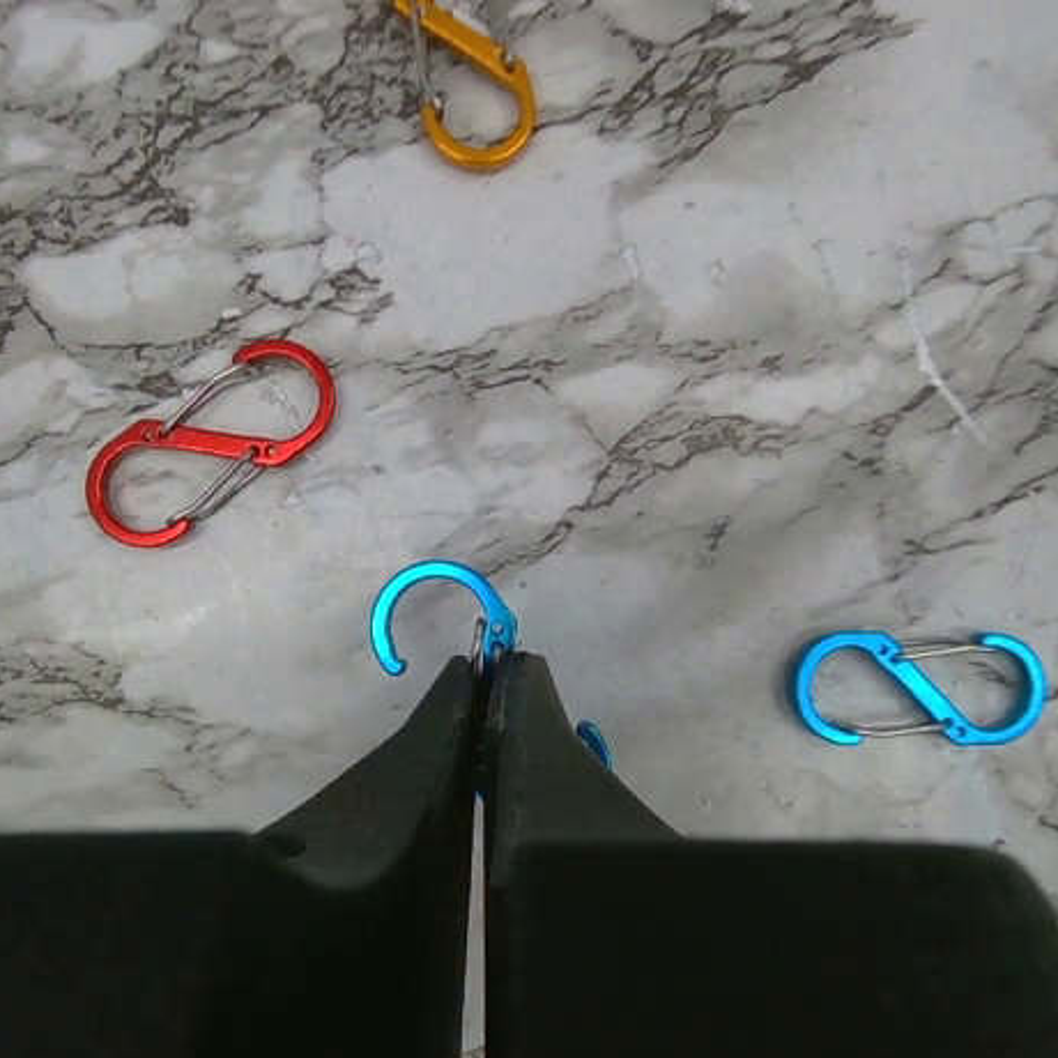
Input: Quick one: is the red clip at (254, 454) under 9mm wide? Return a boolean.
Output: false
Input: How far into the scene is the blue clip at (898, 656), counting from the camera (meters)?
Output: 0.175m
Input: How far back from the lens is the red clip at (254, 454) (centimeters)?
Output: 16.7cm
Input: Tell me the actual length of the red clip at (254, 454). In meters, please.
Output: 0.051m
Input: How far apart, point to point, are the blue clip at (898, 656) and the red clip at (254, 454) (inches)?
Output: 5.1in
